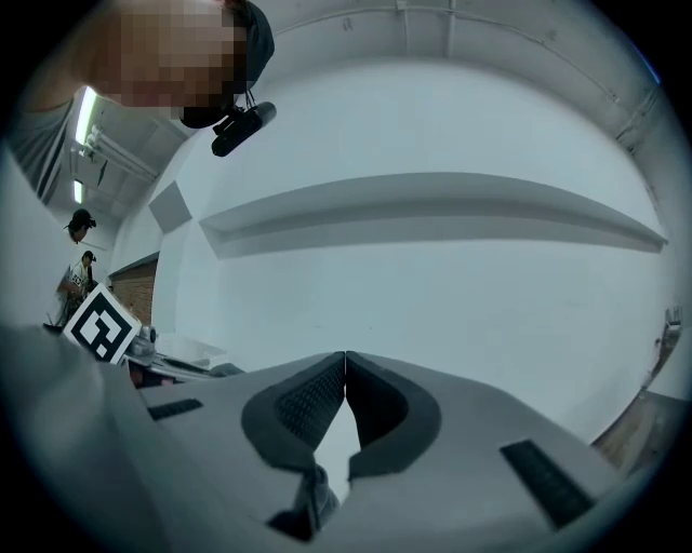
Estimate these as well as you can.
[INFO] the surface at (300, 246) z distance from camera: 609 mm
[INFO] the surface at (306, 310) camera distance: 557 mm
[INFO] the surface at (414, 207) observed depth: 534 mm
[INFO] range to the surface at (305, 283): 577 mm
[INFO] Euclidean distance the surface at (478, 187) to the surface at (305, 283): 676 mm
[INFO] camera range to the surface at (478, 187): 403 mm
[INFO] the surface at (306, 224) distance to camera: 620 mm
[INFO] the surface at (211, 171) depth estimate: 619 mm
